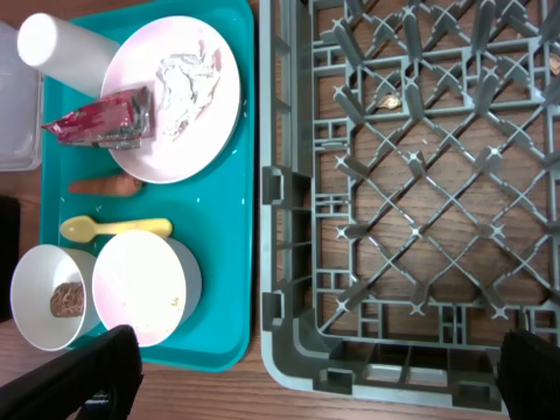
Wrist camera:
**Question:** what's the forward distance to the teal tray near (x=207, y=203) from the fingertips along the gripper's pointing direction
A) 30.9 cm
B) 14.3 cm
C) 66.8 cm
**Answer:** A)

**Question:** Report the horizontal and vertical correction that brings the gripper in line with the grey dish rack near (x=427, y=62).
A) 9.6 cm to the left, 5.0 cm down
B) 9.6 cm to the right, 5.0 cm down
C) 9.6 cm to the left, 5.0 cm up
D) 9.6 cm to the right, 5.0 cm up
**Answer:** D)

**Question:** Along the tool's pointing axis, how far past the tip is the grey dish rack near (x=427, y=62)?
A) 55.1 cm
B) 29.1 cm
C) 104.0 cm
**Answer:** B)

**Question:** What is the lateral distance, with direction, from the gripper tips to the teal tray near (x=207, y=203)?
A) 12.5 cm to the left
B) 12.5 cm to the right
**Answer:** A)

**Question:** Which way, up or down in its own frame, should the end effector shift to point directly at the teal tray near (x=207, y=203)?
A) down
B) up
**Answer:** A)

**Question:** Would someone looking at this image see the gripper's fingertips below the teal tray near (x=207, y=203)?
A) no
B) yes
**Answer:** B)

